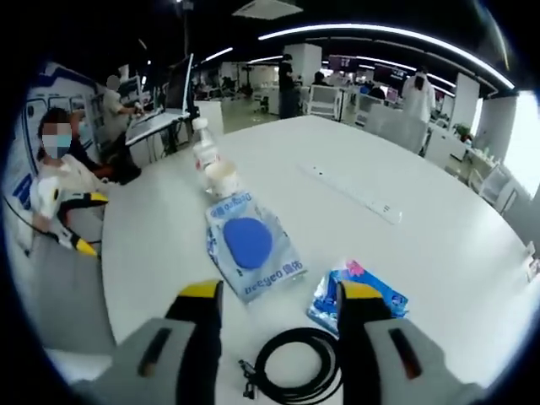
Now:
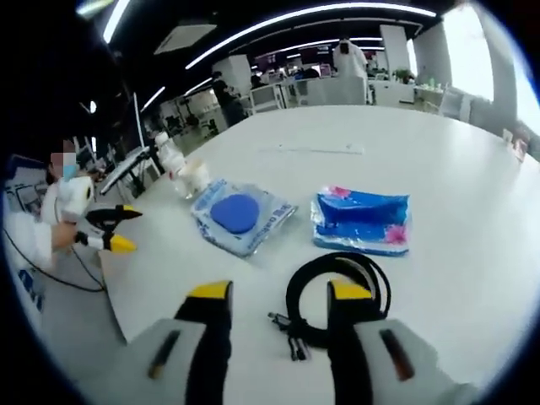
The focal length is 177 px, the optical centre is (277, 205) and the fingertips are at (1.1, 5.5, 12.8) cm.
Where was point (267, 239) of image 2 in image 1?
[266, 294]
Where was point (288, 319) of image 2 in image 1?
[253, 369]
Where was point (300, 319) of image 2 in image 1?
[263, 372]
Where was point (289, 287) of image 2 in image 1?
[266, 347]
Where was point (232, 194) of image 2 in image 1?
[252, 217]
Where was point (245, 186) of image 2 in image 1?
[267, 215]
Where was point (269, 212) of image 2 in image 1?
[279, 262]
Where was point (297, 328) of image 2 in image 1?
[257, 377]
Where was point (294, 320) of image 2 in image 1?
[258, 371]
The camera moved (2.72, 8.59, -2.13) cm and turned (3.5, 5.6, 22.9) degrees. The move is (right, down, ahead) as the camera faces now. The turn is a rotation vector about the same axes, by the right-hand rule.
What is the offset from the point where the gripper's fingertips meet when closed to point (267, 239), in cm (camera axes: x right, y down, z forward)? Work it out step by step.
Match in image 1: (266, 294)
Lens distortion: too large to triangulate
Estimated depth ~ 25.3 cm
Right of the camera ~ -1.5 cm
Down from the camera ~ 5.1 cm
From the fingertips = (right, down, depth) - fingertips = (-1.5, 5.1, 25.3) - (1.1, 5.5, 12.8) = (-2.6, -0.4, 12.5) cm
Is that point where the fingertips would close? no
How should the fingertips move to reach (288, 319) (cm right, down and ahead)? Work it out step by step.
Match in image 1: (253, 369)
Lens distortion: too large to triangulate
Estimated depth ~ 14.8 cm
Right of the camera ~ 1.0 cm
Down from the camera ~ 11.3 cm
From the fingertips = (right, down, depth) - fingertips = (1.0, 11.3, 14.8) - (1.1, 5.5, 12.8) = (-0.1, 5.8, 2.0) cm
Is that point where the fingertips would close? no
